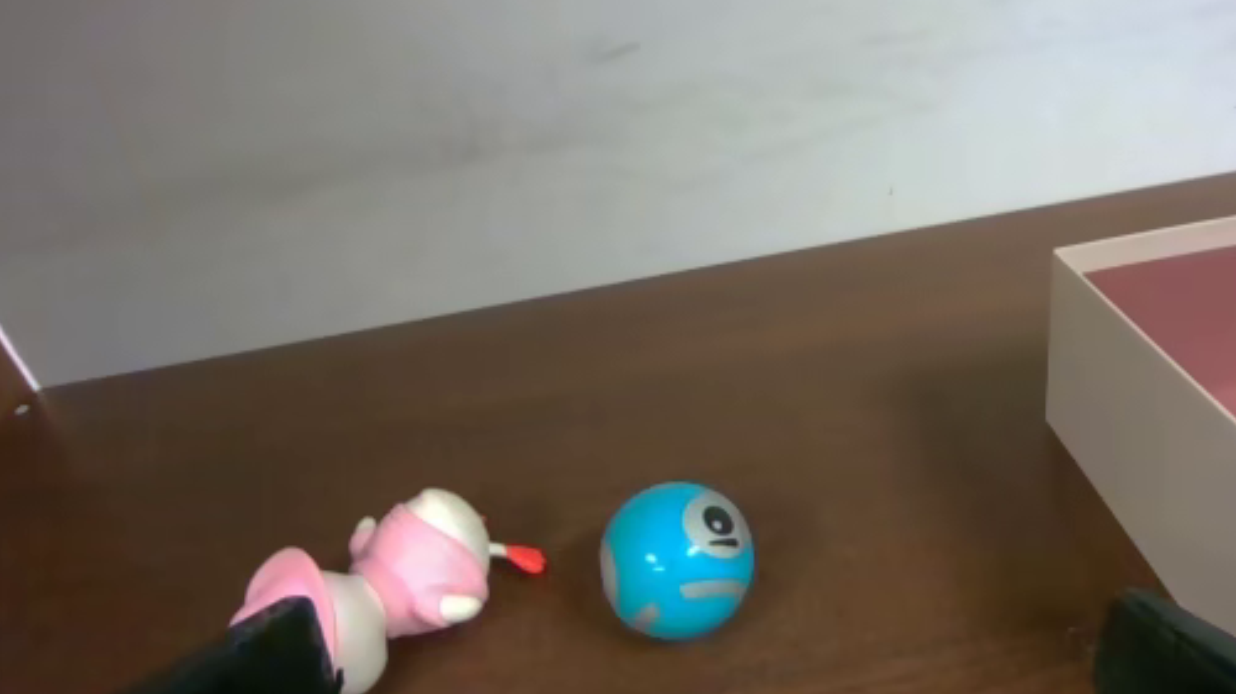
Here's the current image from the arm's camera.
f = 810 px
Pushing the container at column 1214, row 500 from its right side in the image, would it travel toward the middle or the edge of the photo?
the middle
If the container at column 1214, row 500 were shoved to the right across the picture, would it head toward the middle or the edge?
the edge
